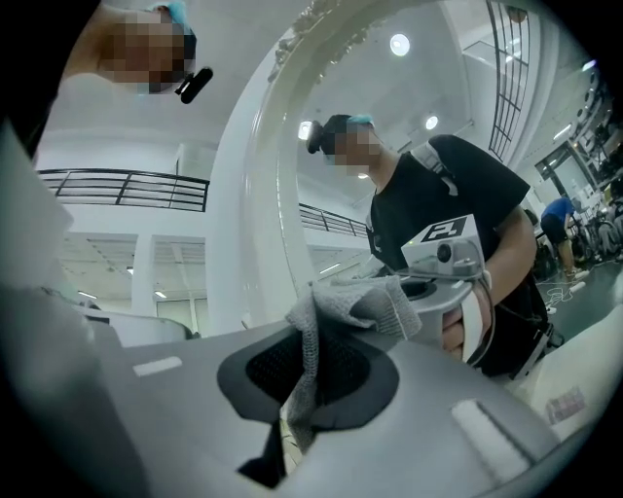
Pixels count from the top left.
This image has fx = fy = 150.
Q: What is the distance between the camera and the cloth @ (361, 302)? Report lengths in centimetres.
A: The camera sees the cloth @ (361, 302) at a depth of 9.1cm.
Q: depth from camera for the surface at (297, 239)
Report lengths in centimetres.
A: The surface at (297, 239) has a depth from the camera of 16.0cm.
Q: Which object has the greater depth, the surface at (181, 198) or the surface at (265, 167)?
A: Of the surface at (181, 198) and the surface at (265, 167), the more distant from the viewpoint is the surface at (181, 198).
